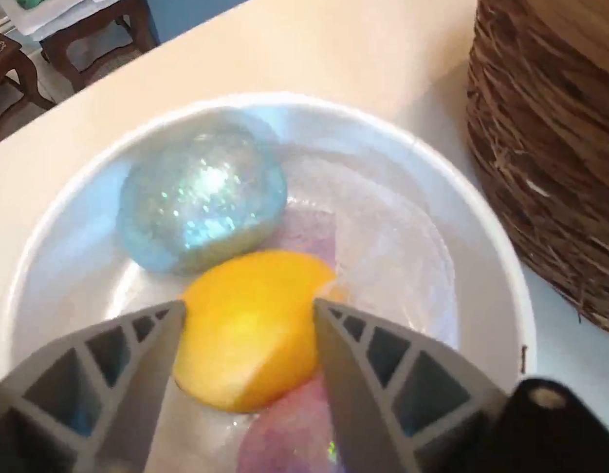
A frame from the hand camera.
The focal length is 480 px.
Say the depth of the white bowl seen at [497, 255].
0.128 m
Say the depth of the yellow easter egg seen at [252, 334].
0.117 m
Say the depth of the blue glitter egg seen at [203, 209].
0.129 m
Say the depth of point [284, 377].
0.118 m
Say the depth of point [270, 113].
0.146 m
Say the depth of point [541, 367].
0.170 m
